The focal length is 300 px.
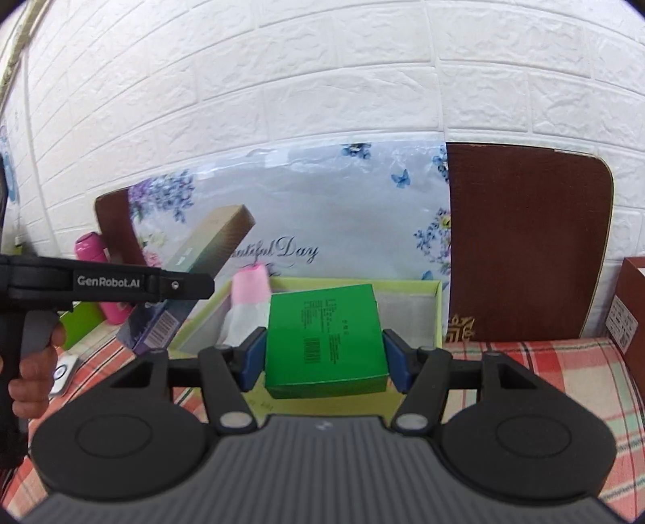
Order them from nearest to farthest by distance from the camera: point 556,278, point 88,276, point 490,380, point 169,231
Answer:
point 490,380 → point 88,276 → point 556,278 → point 169,231

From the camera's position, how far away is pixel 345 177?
12.27 inches

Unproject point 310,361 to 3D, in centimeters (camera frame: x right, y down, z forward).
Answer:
(-0.6, 4.2, 12.3)

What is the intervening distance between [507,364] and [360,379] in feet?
0.196

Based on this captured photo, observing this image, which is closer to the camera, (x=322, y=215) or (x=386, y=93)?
(x=386, y=93)

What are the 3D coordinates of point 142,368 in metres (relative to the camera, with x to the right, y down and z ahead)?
(-0.055, 0.032, 0.075)

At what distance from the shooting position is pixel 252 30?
0.278 metres

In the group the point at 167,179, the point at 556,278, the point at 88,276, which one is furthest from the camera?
the point at 167,179

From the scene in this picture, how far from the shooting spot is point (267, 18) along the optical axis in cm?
26.6

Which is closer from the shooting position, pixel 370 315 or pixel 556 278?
pixel 370 315

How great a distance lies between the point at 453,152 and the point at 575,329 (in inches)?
11.60

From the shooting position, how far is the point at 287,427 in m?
0.055

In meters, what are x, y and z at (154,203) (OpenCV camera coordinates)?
(-0.267, -0.093, 0.411)

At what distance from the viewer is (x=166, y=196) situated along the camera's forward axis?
1.304 ft

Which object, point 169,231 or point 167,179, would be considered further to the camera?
point 169,231

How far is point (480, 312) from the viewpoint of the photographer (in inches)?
13.08

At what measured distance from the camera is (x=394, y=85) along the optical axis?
27.2cm

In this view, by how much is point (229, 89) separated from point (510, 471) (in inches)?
16.39

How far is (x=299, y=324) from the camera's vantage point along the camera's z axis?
0.138 m

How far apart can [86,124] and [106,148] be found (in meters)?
0.097

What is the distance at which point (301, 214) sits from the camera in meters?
0.346

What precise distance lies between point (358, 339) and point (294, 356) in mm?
29

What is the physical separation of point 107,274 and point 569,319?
0.465 m
